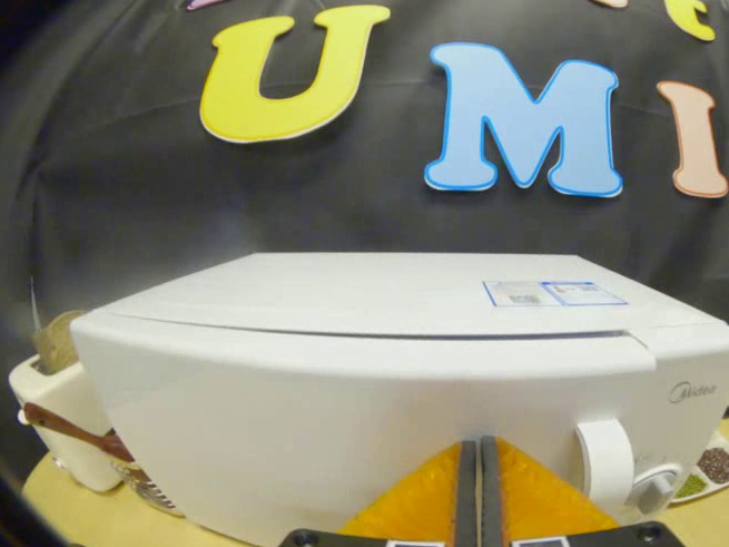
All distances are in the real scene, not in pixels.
[INFO] range point x=263, y=196 to point x=630, y=88: 0.729 metres
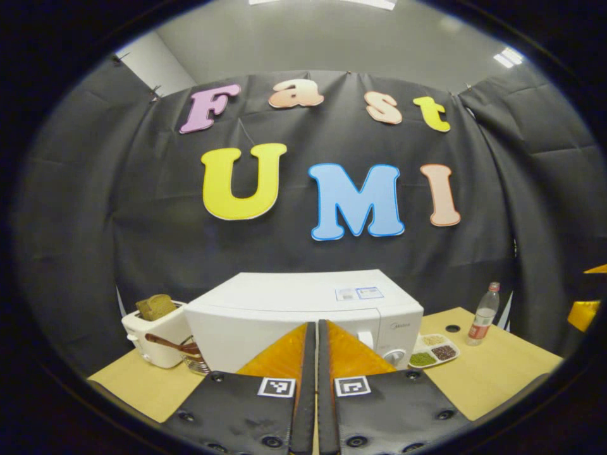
[INFO] range point x=332, y=141 to point x=455, y=355: 0.978 metres
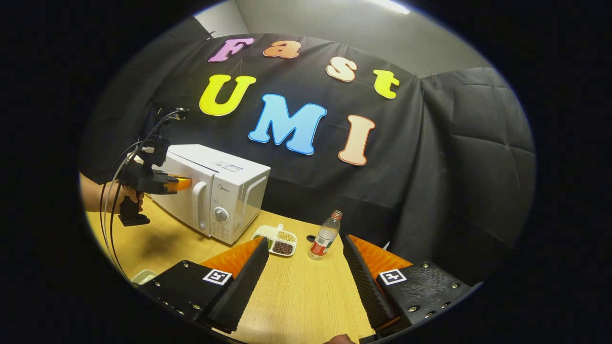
[INFO] range point x=242, y=120 to point x=272, y=240: 0.665 metres
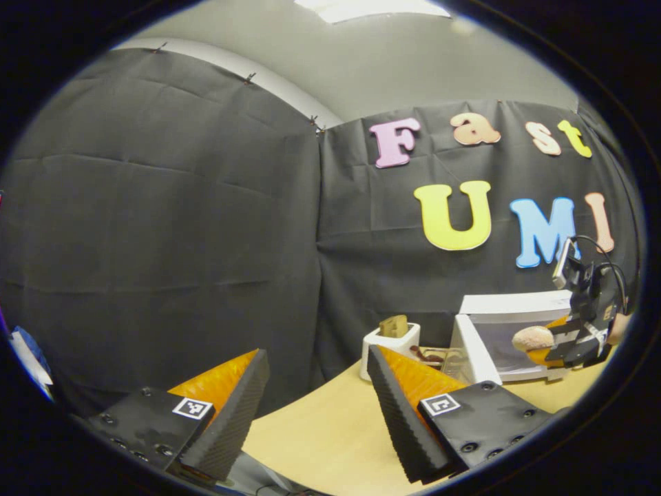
[INFO] range point x=245, y=145 to point x=324, y=257: 0.708 metres
